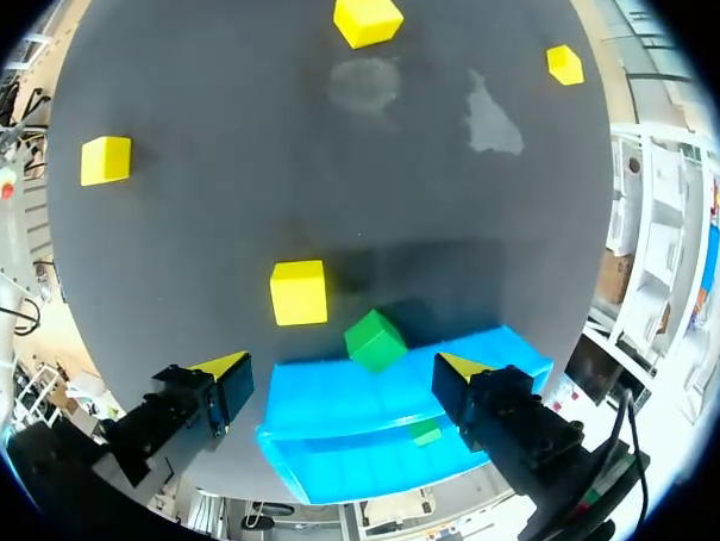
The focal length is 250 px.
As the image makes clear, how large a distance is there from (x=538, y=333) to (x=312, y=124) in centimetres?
28.7

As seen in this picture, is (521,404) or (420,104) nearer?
(521,404)

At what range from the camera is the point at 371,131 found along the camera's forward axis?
133mm

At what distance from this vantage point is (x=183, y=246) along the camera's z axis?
13.9 centimetres

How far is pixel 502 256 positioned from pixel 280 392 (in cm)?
19.4

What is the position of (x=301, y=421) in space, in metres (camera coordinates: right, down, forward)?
(-0.034, 0.091, 0.129)

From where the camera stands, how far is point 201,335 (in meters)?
0.16

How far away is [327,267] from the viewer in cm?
15.9

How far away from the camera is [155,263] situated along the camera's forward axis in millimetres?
139

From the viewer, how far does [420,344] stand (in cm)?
19.4

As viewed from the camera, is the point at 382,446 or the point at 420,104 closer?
the point at 420,104

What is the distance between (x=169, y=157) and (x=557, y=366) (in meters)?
0.48

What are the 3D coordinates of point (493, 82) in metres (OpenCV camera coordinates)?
(0.099, -0.137, 0.127)

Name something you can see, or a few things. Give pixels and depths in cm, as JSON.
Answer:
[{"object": "yellow cube", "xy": [299, 292], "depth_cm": 12.9}, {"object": "bin", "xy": [380, 395], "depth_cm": 14.9}, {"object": "green cube", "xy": [376, 339], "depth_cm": 15.0}]

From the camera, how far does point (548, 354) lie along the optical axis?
0.792 ft

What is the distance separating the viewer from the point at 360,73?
0.387 ft

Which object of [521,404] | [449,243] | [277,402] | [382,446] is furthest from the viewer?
[382,446]

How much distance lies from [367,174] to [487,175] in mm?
87
